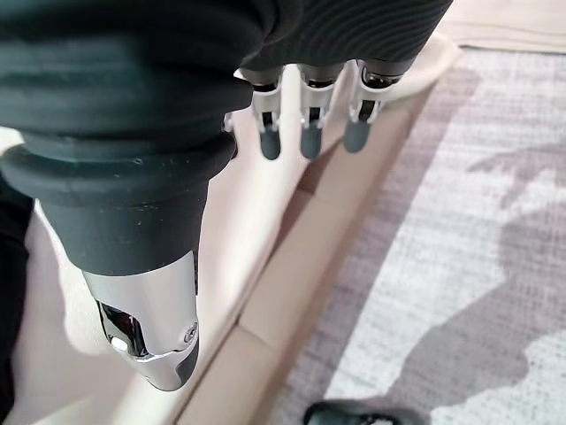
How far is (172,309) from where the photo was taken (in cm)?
7.7

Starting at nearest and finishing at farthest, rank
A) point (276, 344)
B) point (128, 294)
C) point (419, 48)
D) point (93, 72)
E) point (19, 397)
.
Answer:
1. point (93, 72)
2. point (128, 294)
3. point (419, 48)
4. point (19, 397)
5. point (276, 344)

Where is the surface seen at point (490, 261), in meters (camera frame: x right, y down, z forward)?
(0.380, 0.062, 0.484)

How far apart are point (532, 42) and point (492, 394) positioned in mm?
783

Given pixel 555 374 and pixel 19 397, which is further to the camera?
pixel 555 374

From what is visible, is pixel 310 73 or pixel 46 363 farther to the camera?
pixel 46 363

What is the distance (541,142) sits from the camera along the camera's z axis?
54.6cm

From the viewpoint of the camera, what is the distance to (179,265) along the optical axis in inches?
2.89

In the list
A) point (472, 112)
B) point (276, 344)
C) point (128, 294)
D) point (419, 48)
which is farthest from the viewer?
point (472, 112)

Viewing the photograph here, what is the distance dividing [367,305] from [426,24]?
0.506 m

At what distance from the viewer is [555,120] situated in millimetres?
554

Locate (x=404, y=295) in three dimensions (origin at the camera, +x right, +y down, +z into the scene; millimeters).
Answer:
(244, 126, 509)

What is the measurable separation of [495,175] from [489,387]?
15.12 inches

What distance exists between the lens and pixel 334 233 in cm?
39.7

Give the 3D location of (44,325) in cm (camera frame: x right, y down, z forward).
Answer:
(-21.0, 9.3, 26.1)

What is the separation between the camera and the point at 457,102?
0.661 m

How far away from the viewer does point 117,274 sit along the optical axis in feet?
0.217

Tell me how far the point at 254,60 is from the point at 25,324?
1.013 feet

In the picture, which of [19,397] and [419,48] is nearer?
[419,48]

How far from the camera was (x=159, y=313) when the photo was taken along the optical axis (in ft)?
0.248

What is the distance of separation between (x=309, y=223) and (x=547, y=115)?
1.908 ft

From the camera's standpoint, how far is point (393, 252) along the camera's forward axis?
0.551 metres

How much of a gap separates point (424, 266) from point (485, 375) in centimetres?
18.6
